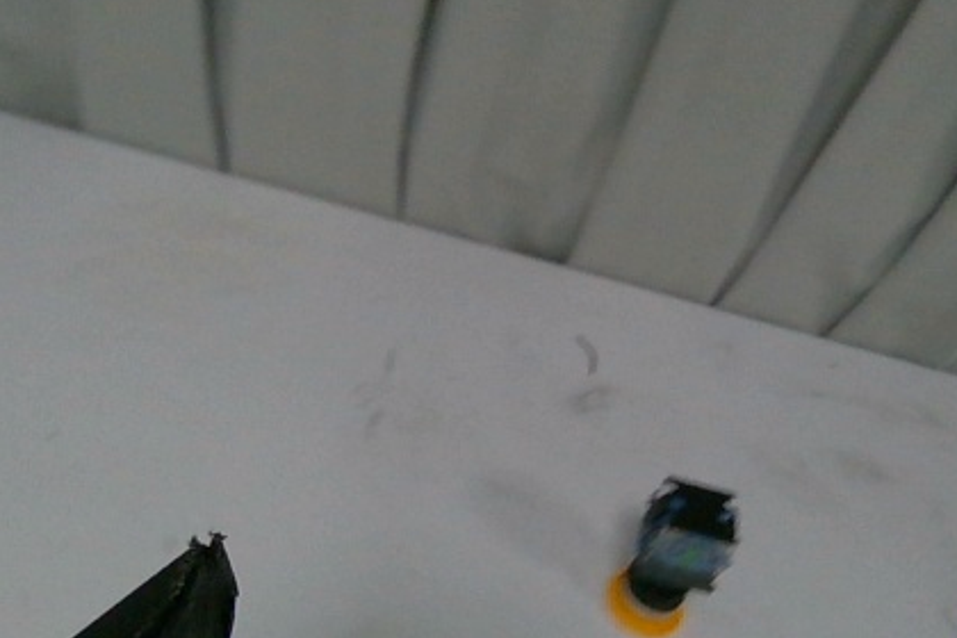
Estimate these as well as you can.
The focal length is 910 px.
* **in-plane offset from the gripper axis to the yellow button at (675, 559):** 6.4cm right; 19.8cm down
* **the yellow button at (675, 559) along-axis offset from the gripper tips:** 21.7cm
